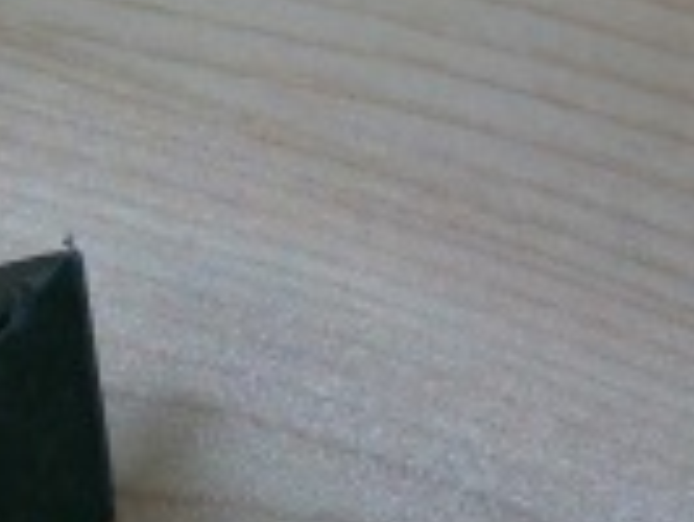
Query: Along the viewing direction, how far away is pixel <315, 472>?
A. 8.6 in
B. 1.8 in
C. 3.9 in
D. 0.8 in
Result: C. 3.9 in
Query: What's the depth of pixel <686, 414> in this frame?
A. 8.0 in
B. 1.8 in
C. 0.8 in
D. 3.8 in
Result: D. 3.8 in
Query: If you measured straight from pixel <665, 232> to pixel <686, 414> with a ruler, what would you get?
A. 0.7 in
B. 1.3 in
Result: A. 0.7 in
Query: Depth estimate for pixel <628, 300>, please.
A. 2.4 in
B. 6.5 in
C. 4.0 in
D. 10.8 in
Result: C. 4.0 in
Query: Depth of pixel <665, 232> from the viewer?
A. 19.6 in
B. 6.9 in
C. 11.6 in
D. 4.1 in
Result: D. 4.1 in
